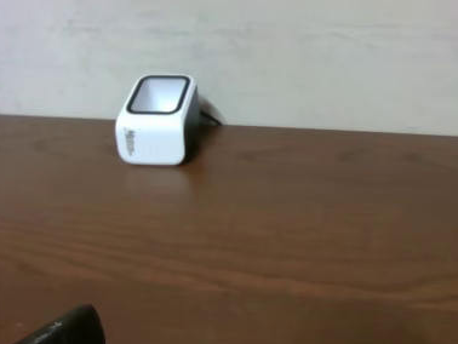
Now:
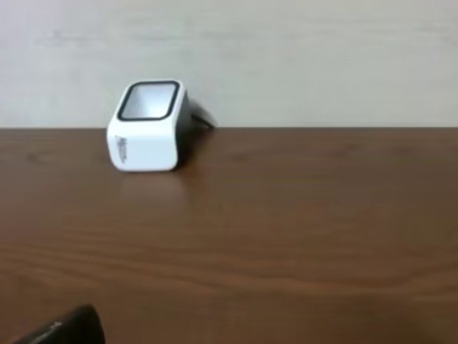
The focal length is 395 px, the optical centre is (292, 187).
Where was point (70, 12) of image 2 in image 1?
[84, 3]
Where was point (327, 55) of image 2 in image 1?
[339, 58]
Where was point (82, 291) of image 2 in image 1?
[85, 281]
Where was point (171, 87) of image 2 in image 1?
[181, 82]
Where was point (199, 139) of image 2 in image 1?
[206, 136]
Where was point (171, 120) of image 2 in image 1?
[180, 115]
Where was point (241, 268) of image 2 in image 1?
[245, 266]
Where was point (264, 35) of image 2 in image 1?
[277, 35]
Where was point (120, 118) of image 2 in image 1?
[129, 110]
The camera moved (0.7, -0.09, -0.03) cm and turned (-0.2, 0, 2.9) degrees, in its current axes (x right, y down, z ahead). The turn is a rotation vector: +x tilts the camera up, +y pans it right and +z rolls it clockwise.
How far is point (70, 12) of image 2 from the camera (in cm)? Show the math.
Same point in image 1: (84, 3)
Lens distortion: small
With the camera's turn undone = (84, 3) rotated by (0.2, 0, -2.9) degrees = (75, 12)
Shift in x = 75 - 70 = 5 px, too small to triangulate
Estimated depth ≈ 54.9 cm
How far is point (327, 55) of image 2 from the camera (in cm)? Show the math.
Same point in image 1: (339, 58)
Lens distortion: small
With the camera's turn undone = (339, 58) rotated by (0.2, 0, -2.9) degrees = (332, 54)
Shift in x = 332 - 327 = 5 px, too small to triangulate
Estimated depth ≈ 54.1 cm
